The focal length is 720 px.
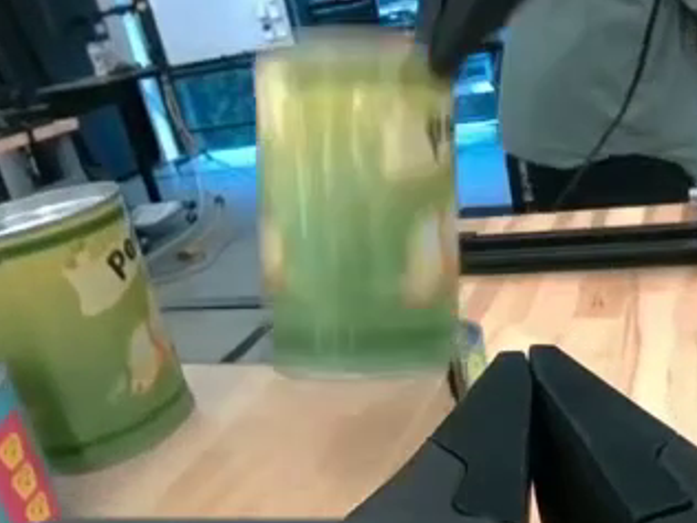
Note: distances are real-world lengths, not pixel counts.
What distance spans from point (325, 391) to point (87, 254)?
4.23 inches

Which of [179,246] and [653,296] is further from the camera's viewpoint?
[179,246]

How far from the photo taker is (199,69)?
5212 mm

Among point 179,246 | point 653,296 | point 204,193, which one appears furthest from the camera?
point 204,193

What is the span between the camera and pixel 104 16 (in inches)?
177.13

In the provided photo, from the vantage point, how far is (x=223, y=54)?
16.763 feet

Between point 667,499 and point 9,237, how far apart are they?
263mm

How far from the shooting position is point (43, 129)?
3701 mm

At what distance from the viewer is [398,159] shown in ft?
0.70

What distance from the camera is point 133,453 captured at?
0.30 metres

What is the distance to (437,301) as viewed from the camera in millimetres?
225

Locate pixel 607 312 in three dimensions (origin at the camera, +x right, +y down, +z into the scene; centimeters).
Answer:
(23.5, 4.6, 62.2)

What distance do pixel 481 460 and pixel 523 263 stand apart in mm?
708

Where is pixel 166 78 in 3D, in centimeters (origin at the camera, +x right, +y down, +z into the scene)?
(-125.7, -129.7, 528.3)

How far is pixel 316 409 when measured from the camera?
0.30 meters

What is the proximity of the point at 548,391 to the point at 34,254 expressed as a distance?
23.8cm

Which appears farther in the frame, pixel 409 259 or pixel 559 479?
pixel 409 259

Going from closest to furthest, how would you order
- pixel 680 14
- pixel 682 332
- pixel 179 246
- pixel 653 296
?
pixel 682 332
pixel 653 296
pixel 680 14
pixel 179 246

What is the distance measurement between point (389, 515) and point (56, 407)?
0.868 feet

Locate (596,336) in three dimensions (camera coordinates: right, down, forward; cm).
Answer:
(21.3, 6.4, 58.8)

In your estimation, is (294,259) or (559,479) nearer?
(559,479)

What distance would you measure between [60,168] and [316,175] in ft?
12.80

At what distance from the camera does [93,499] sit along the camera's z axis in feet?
0.90
